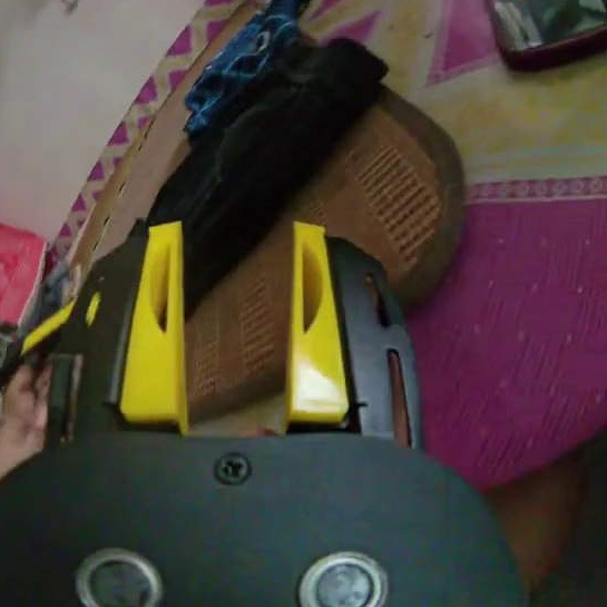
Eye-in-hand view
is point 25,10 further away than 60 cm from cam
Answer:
Yes.
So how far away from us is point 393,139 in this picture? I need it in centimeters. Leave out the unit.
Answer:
20.2
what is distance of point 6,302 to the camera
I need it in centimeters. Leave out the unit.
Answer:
195.6
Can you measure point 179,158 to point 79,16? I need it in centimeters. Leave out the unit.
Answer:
172.8
